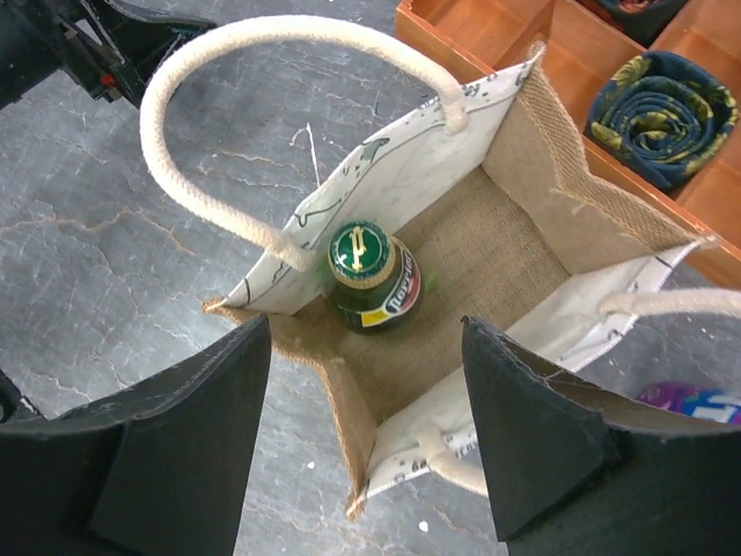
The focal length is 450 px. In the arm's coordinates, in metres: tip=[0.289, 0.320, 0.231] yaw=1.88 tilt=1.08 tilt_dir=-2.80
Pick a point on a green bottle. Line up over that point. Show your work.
Green bottle: at (374, 277)
Where the gripper would land: (381, 350)
Offset right in the picture ≈ 0.002 m
Offset up in the picture ≈ 0.025 m
Picture right, in the arm's axes = (cos(yaw), sin(yaw)) = (cos(1.88), sin(1.88)) = (-0.304, 0.953)
Picture up, in the arm's axes = (-sin(yaw), cos(yaw)) = (-0.953, -0.304)
Move = offset right * picture right + offset up * picture up = 0.002 * (-0.304, 0.953) + 0.025 * (-0.953, -0.304) = (-0.024, -0.006) m
New position = tip + move = (0.289, 0.320) + (-0.024, -0.006) = (0.265, 0.314) m
Length of the move = sqrt((-0.024)^2 + (-0.006)^2) = 0.025 m
Lined up already (within 0.02 m)? 0.025 >= 0.02, so no
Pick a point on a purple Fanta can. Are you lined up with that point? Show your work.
Purple Fanta can: at (701, 402)
Where the gripper would land: (381, 350)
Offset right in the picture ≈ 0.216 m
Offset up in the picture ≈ -0.037 m
Picture right, in the arm's axes = (cos(yaw), sin(yaw)) = (cos(1.88), sin(1.88)) = (-0.304, 0.953)
Picture up, in the arm's axes = (-sin(yaw), cos(yaw)) = (-0.953, -0.304)
Move = offset right * picture right + offset up * picture up = 0.216 * (-0.304, 0.953) + (-0.037) * (-0.953, -0.304) = (-0.030, 0.217) m
New position = tip + move = (0.289, 0.320) + (-0.030, 0.217) = (0.259, 0.537) m
Length of the move = sqrt((-0.030)^2 + 0.217^2) = 0.219 m
Lined up (within 0.02 m)? 0.219 >= 0.02, so no
